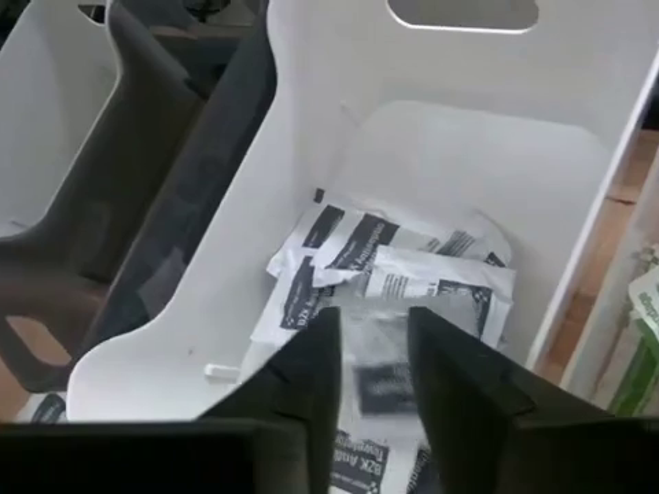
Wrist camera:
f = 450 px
[INFO] sensor-to-surface at (x=197, y=165) distance (millimetres): 177
[INFO] sensor-to-surface at (x=30, y=104) distance (millimetres): 355
[INFO] sensor-to-blurred packet located at (x=374, y=391) distance (millimetres): 157
[INFO] sensor-to-surface at (x=562, y=372) distance (millimetres): 153
[INFO] sensor-to-bin floor located at (x=460, y=165) distance (millimetres): 194
[INFO] sensor-to-surface at (x=481, y=393) distance (millimetres): 64
[INFO] relative depth the surface at (x=30, y=207) wrt the surface at (x=133, y=249) (millimetres): 204
